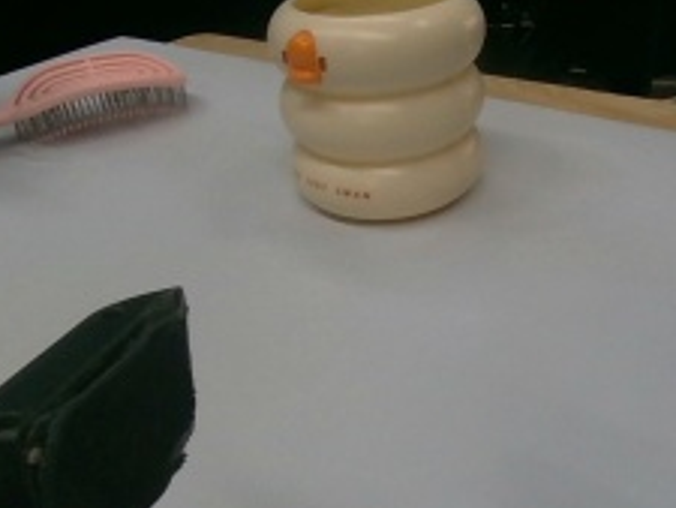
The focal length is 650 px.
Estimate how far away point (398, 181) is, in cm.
30.8
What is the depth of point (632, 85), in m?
1.730
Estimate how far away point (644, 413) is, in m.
0.218
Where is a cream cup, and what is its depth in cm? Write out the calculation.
Position in the image: (380, 94)
Endpoints: (280, 99), (482, 99)
Size in the image = 482 − 280 = 202 px
True size ≈ 9.5 cm
Distance from the camera = focal length × true size ÷ size in the image = 650 × 9.5 ÷ 202 = 30.6 cm
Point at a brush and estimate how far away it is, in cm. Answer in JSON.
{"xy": [25, 100], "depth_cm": 43.5}
